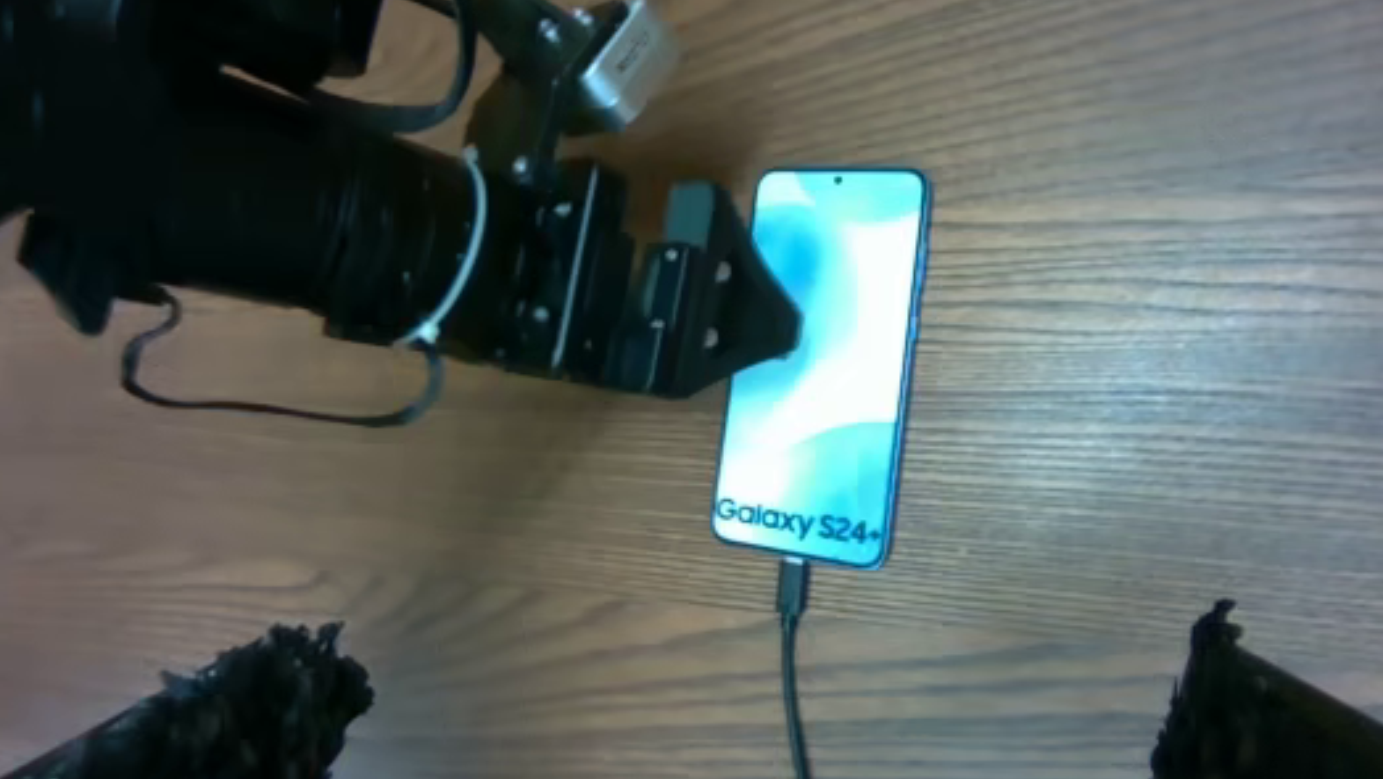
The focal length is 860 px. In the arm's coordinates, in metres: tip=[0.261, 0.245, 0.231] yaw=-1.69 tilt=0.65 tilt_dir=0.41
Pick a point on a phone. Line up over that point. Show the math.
Phone: pixel (840, 220)
Where the gripper would land: (1000, 537)
Offset right in the image ≈ -0.059 m
Offset up in the image ≈ 0.126 m
Image right, in the arm's axes = (cos(yaw), sin(yaw)) = (cos(-1.69), sin(-1.69)) = (-0.119, -0.993)
Image up, in the arm's axes = (-sin(yaw), cos(yaw)) = (0.993, -0.119)
Move = offset right × image right + offset up × image up = -0.059 × (-0.119, -0.993) + 0.126 × (0.993, -0.119) = (0.132, 0.044) m
Target = tip + move = (0.261, 0.245) + (0.132, 0.044) = (0.393, 0.289) m
Length of the move = √(0.132² + 0.044²) = 0.139 m
Lined up before moving (within 0.02 m)? 0.139 ≥ 0.02, so no
